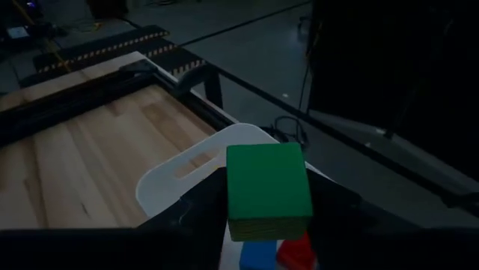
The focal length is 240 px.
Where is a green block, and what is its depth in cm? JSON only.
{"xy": [270, 207], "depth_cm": 8.1}
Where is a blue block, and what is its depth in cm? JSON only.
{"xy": [258, 251], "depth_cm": 21.5}
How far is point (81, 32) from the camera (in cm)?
305.1
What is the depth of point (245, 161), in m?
0.09
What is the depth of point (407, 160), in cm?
140.9
